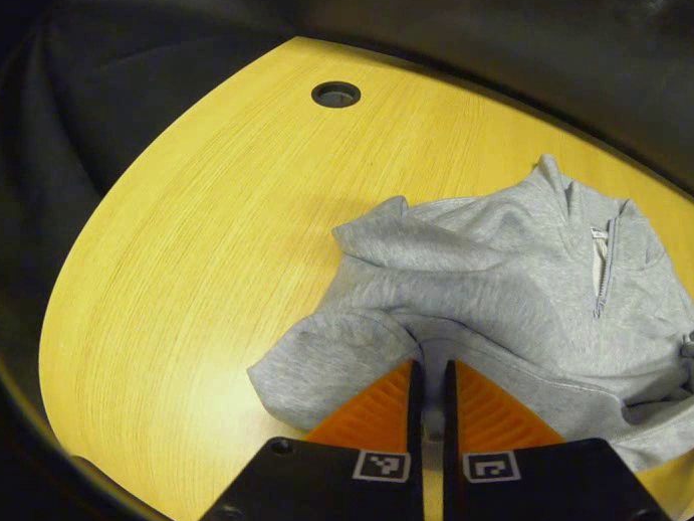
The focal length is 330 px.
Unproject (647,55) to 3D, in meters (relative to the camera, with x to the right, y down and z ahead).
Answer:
(0.271, -0.226, 0.140)

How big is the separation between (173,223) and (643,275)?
17.38 inches

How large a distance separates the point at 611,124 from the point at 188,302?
506 millimetres

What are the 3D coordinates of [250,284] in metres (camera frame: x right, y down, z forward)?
(-0.072, 0.020, 0.229)

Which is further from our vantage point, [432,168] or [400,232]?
[432,168]

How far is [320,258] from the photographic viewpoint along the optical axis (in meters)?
0.240

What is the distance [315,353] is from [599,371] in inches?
8.15

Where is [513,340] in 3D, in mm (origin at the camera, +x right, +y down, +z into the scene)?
(101, 60, 177)

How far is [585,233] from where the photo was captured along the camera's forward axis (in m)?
0.234

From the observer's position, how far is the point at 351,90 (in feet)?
1.062

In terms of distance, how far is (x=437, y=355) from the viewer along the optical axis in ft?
0.542

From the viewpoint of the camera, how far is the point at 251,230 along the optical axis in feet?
0.811

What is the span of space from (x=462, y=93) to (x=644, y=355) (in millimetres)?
396

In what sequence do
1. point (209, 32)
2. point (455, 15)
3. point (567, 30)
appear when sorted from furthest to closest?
1. point (209, 32)
2. point (455, 15)
3. point (567, 30)

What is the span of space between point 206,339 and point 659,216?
541 millimetres

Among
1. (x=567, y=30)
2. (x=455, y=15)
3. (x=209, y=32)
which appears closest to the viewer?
(x=567, y=30)

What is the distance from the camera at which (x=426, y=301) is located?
19.2cm

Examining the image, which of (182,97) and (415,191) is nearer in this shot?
(415,191)

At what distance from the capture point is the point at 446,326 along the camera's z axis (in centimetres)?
18.5

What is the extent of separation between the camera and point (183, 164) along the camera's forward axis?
27.1 centimetres

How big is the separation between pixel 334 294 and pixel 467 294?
0.085 m

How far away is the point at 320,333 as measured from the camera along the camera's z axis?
0.184 metres
